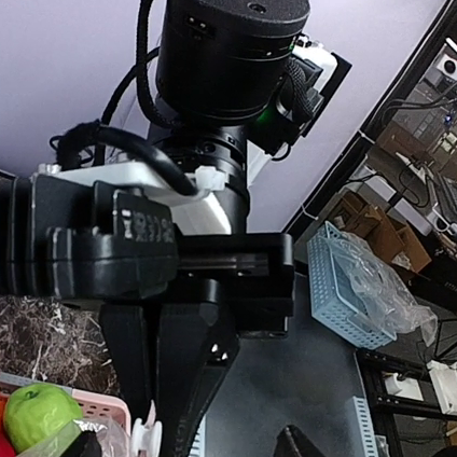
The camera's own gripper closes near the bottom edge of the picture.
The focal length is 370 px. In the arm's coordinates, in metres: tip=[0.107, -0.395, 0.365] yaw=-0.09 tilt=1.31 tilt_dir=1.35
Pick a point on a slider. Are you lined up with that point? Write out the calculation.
Slider: pixel (144, 444)
Spot straight below the gripper: below the picture
Error right in the picture: about 0.001 m
Error up in the picture: about 0.014 m
Picture right, in the arm's axes = (cos(yaw), sin(yaw)) = (cos(-0.09), sin(-0.09)) = (0.996, -0.090)
Picture up, in the arm's axes = (-sin(yaw), cos(yaw)) = (0.090, 0.996)
Move = error right * picture right + error up * picture up = 0.001 * (0.996, -0.090) + 0.014 * (0.090, 0.996) = (0.002, 0.014) m
New position = tip + move = (0.107, -0.395) + (0.002, 0.014) = (0.109, -0.381) m
Distance to move = sqrt(0.002^2 + 0.014^2) = 0.014 m
Lined up (within 0.02 m)? 0.014 < 0.02, so yes
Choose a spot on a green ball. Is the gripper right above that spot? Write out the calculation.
Green ball: pixel (42, 414)
Spot straight below the gripper: below the picture
Error right in the picture: about -0.033 m
Error up in the picture: about 0.088 m
Picture right, in the arm's axes = (cos(yaw), sin(yaw)) = (cos(-0.09), sin(-0.09)) = (0.996, -0.090)
Picture up, in the arm's axes = (-sin(yaw), cos(yaw)) = (0.090, 0.996)
Move = error right * picture right + error up * picture up = -0.033 * (0.996, -0.090) + 0.088 * (0.090, 0.996) = (-0.025, 0.091) m
New position = tip + move = (0.107, -0.395) + (-0.025, 0.091) = (0.082, -0.304) m
Distance to move = sqrt((-0.025)^2 + 0.091^2) = 0.094 m
Lined up (within 0.02 m)? 0.094 >= 0.02, so no
